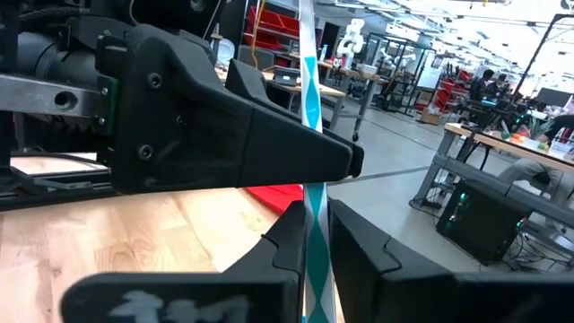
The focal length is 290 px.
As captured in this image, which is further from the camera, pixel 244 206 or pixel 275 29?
pixel 275 29

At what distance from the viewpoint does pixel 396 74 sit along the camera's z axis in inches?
215.01

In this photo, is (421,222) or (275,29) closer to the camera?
(421,222)

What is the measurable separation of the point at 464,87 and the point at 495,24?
41.73 inches

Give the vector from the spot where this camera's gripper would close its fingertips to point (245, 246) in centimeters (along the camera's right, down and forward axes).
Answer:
(-8.2, 11.8, 36.5)

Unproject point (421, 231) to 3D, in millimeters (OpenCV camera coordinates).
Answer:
(1062, 555, 2308)

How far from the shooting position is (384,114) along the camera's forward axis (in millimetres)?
5810

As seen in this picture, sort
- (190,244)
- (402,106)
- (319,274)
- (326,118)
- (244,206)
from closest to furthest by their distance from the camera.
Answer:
(319,274) → (190,244) → (244,206) → (326,118) → (402,106)

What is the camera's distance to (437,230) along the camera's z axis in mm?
2406

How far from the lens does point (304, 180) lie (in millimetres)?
106

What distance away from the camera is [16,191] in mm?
427

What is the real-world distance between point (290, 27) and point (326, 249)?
5.133 metres

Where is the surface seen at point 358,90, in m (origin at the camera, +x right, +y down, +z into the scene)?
(1.166, -1.215, 4.841)

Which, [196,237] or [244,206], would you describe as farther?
[244,206]

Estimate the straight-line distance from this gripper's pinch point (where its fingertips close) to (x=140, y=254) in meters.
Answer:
0.388

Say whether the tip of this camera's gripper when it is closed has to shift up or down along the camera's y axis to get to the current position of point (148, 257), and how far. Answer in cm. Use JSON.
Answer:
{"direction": "down", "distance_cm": 11.6}

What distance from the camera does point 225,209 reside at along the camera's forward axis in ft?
1.813

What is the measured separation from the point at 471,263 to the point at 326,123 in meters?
2.366

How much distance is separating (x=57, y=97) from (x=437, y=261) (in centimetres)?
231.5

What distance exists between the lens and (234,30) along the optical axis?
4.279m

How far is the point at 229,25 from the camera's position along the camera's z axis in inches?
168.40

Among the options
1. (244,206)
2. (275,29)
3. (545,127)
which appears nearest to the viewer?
(244,206)

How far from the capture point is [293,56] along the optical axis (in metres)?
3.960

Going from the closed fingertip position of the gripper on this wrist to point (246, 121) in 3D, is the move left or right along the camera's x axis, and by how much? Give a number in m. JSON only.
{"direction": "left", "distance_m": 0.025}

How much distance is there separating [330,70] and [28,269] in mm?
3891

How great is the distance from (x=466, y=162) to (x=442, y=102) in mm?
3251

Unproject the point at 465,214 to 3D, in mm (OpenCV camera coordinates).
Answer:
(1386, 410, 2256)
